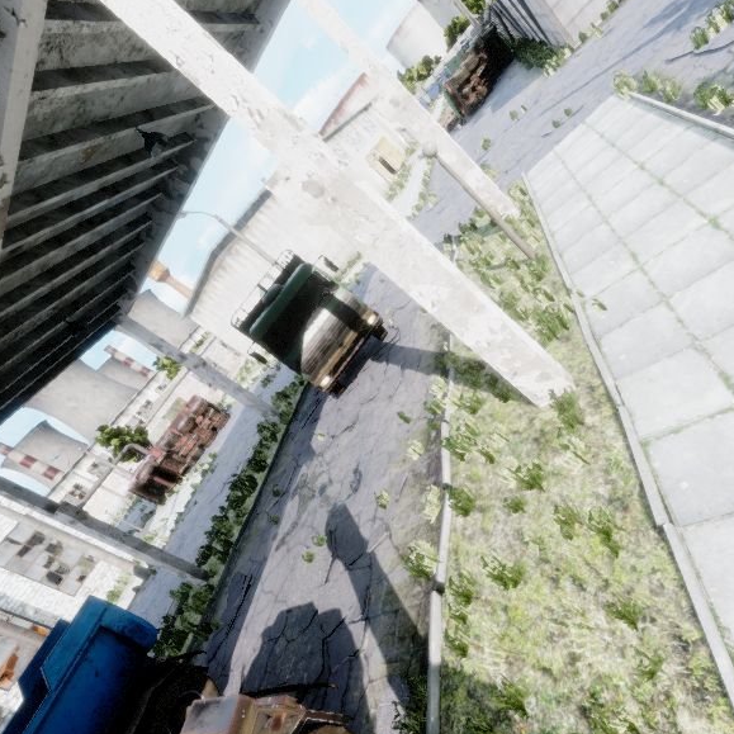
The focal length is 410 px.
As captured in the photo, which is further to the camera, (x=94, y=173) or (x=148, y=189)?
(x=148, y=189)

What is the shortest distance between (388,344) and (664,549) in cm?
1011

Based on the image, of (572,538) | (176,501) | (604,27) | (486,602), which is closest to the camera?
(572,538)

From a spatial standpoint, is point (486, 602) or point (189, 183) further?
point (189, 183)

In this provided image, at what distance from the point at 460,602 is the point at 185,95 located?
11722 millimetres

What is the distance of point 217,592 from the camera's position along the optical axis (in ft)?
39.6

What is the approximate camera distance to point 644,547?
3891 millimetres

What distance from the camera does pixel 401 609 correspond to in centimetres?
597

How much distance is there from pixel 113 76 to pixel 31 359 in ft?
30.5

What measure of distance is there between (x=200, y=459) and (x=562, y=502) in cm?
3130

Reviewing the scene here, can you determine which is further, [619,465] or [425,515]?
[425,515]

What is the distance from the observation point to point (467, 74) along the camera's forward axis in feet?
88.1

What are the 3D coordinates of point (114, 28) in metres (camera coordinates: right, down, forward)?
(-3.45, -4.65, 5.50)

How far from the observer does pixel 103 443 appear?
172 feet

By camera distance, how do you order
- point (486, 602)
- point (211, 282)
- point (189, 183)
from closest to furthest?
point (486, 602) < point (189, 183) < point (211, 282)

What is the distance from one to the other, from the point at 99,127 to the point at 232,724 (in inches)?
370

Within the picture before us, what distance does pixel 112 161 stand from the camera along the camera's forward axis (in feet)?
29.2

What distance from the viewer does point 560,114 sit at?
44.0 ft

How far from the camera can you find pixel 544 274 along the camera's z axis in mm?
8068

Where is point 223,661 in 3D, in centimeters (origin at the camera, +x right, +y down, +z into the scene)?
(-316, 651, 936)

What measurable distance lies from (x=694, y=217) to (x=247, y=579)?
12158 millimetres

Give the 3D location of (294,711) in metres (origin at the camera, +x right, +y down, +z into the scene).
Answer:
(-0.77, 3.69, 4.53)

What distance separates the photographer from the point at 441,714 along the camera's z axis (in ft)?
15.0
